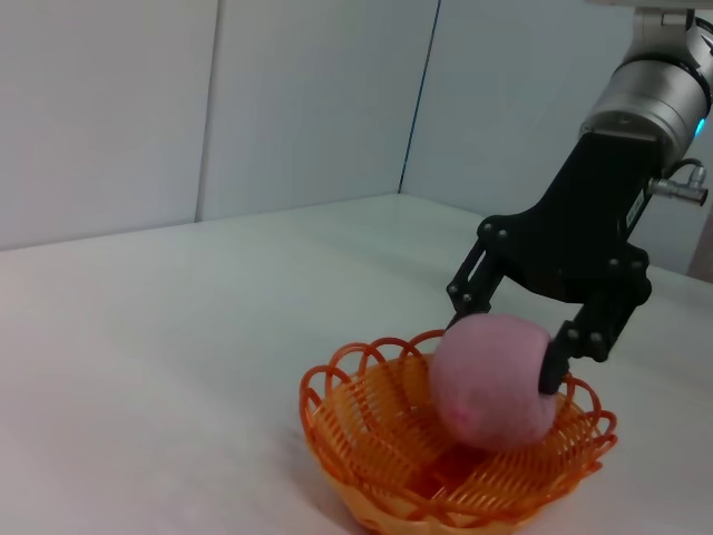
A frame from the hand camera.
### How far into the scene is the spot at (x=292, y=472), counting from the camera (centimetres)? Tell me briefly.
In camera coordinates, the spot at (x=292, y=472) has a depth of 31.4 centimetres.

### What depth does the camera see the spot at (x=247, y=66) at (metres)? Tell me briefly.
In this image, the depth of the spot at (x=247, y=66) is roughly 0.608 metres.

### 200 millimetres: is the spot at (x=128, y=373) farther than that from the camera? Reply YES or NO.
YES

